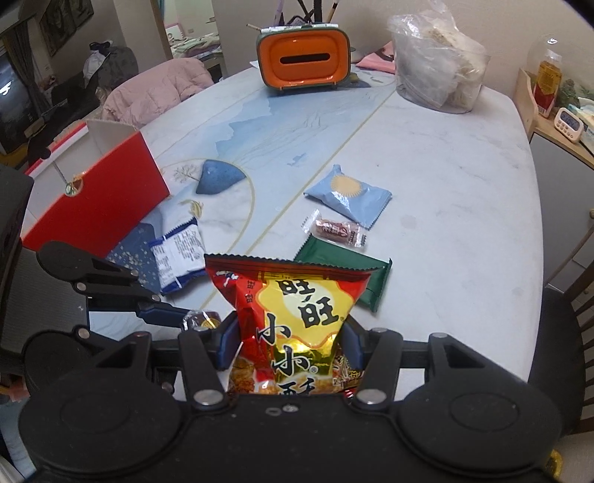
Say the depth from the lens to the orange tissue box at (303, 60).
0.464 meters
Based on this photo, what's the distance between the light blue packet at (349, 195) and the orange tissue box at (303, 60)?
0.371 meters
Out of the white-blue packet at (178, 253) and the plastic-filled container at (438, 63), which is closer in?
the white-blue packet
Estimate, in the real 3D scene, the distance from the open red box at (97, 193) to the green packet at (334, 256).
0.281 meters
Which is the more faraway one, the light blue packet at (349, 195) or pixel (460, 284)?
the light blue packet at (349, 195)
